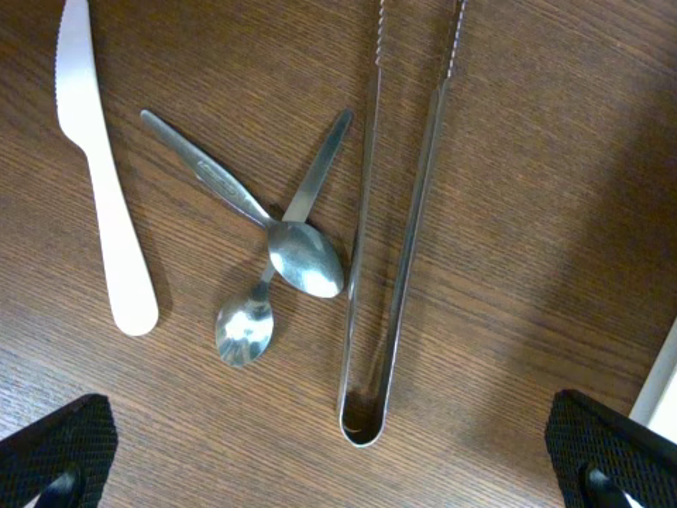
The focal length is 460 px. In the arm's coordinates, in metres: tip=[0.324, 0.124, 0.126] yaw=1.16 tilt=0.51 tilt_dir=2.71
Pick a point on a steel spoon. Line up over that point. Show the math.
Steel spoon: at (302, 253)
Spot straight below the gripper: (328, 336)
Offset right in the picture: about -0.014 m
Offset up in the picture: about 0.041 m
Picture right, in the arm's axes = (cos(yaw), sin(yaw)) = (cos(1.16), sin(1.16)) = (0.399, 0.917)
Picture up, in the arm's axes = (-sin(yaw), cos(yaw)) = (-0.917, 0.399)
Move = offset right * picture right + offset up * picture up = -0.014 * (0.399, 0.917) + 0.041 * (-0.917, 0.399) = (-0.043, 0.004) m
New position = tip + move = (0.324, 0.124) + (-0.043, 0.004) = (0.281, 0.128) m
Distance to move = sqrt((-0.043)^2 + 0.004^2) = 0.043 m
Lined up already (within 0.02 m)? 0.043 >= 0.02, so no
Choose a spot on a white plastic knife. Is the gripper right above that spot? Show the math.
White plastic knife: at (81, 115)
Spot straight below the gripper: (328, 336)
Offset right in the picture: about -0.125 m
Offset up in the picture: about 0.108 m
Picture right, in the arm's axes = (cos(yaw), sin(yaw)) = (cos(1.16), sin(1.16)) = (0.399, 0.917)
Picture up, in the arm's axes = (-sin(yaw), cos(yaw)) = (-0.917, 0.399)
Move = offset right * picture right + offset up * picture up = -0.125 * (0.399, 0.917) + 0.108 * (-0.917, 0.399) = (-0.149, -0.072) m
New position = tip + move = (0.324, 0.124) + (-0.149, -0.072) = (0.175, 0.052) m
Distance to move = sqrt((-0.149)^2 + (-0.072)^2) = 0.165 m
Lined up (within 0.02 m)? 0.165 >= 0.02, so no
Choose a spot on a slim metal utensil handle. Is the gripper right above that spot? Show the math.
Slim metal utensil handle: at (363, 436)
Spot straight below the gripper: (328, 336)
Offset right in the picture: about 0.018 m
Offset up in the picture: about -0.050 m
Picture right, in the arm's axes = (cos(yaw), sin(yaw)) = (cos(1.16), sin(1.16)) = (0.399, 0.917)
Picture up, in the arm's axes = (-sin(yaw), cos(yaw)) = (-0.917, 0.399)
Move = offset right * picture right + offset up * picture up = 0.018 * (0.399, 0.917) + (-0.050) * (-0.917, 0.399) = (0.053, -0.003) m
New position = tip + move = (0.324, 0.124) + (0.053, -0.003) = (0.377, 0.121) m
Distance to move = sqrt(0.053^2 + (-0.003)^2) = 0.053 m
Lined up (within 0.02 m)? 0.053 >= 0.02, so no
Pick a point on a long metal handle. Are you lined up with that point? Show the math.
Long metal handle: at (212, 174)
Spot straight below the gripper: (328, 336)
Offset right in the picture: about -0.059 m
Offset up in the picture: about 0.080 m
Picture right, in the arm's axes = (cos(yaw), sin(yaw)) = (cos(1.16), sin(1.16)) = (0.399, 0.917)
Picture up, in the arm's axes = (-sin(yaw), cos(yaw)) = (-0.917, 0.399)
Move = offset right * picture right + offset up * picture up = -0.059 * (0.399, 0.917) + 0.080 * (-0.917, 0.399) = (-0.097, -0.022) m
New position = tip + move = (0.324, 0.124) + (-0.097, -0.022) = (0.227, 0.102) m
Distance to move = sqrt((-0.097)^2 + (-0.022)^2) = 0.099 m
Lined up (within 0.02 m)? 0.099 >= 0.02, so no
